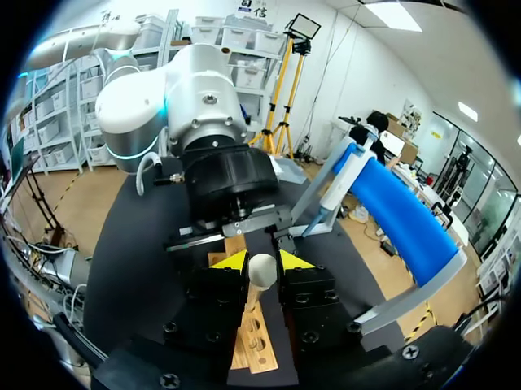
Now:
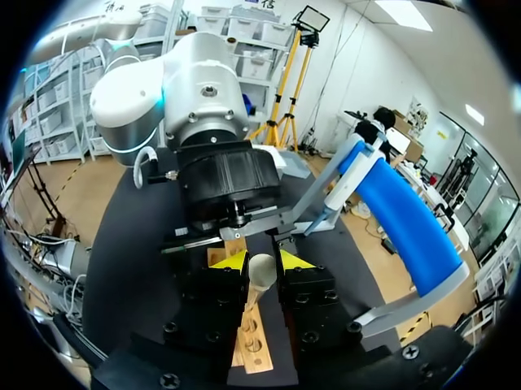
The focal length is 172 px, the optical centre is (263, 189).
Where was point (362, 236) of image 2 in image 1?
[361, 239]
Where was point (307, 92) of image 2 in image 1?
[300, 100]
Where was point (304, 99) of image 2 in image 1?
[298, 107]
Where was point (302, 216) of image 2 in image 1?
[299, 219]
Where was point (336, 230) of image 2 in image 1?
[334, 232]
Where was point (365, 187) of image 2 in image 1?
[359, 186]
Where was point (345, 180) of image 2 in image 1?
[339, 181]
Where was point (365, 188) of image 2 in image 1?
[358, 187]
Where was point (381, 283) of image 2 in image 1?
[382, 285]
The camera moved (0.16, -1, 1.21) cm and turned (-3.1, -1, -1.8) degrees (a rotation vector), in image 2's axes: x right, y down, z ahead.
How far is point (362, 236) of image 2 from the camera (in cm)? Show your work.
Same point in image 1: (361, 239)
Lens distortion: too large to triangulate
Estimated depth: about 150.0 cm
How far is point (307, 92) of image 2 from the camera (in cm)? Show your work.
Same point in image 1: (300, 100)
Lens distortion: too large to triangulate
Estimated depth: about 208.9 cm
